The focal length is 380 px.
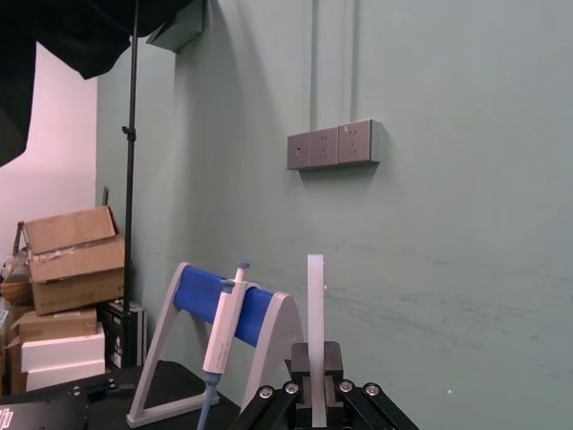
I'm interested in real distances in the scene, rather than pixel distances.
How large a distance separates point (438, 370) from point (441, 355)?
2.9 cm

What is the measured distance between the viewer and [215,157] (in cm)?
129.6

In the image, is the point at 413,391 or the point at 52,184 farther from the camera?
the point at 52,184

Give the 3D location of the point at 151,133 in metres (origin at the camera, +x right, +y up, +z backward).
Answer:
(-0.617, 0.372, -1.726)

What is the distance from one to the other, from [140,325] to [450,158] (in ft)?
4.89

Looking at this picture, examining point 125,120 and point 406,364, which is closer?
point 406,364

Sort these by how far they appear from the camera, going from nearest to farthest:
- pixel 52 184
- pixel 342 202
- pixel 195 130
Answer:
pixel 342 202 < pixel 195 130 < pixel 52 184

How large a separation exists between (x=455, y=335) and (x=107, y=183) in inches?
85.05

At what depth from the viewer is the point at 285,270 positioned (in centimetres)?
101.3

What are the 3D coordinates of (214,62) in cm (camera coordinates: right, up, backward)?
(-25.2, 53.3, -132.2)

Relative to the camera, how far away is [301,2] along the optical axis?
988 mm

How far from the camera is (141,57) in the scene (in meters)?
1.85

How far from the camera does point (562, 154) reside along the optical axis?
55.1cm

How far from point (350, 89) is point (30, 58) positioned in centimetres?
101.9

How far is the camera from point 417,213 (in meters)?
0.73

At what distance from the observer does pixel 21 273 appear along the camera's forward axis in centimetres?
188.8

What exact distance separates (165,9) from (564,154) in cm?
118.6

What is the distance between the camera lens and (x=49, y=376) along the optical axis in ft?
5.00

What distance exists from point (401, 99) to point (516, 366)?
1.715 ft

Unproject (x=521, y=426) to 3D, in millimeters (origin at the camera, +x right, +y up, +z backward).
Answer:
(371, -334, -578)

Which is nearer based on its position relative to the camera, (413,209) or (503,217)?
(503,217)

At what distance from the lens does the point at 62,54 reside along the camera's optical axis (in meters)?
1.14

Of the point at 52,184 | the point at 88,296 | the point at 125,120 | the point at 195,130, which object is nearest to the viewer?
the point at 195,130
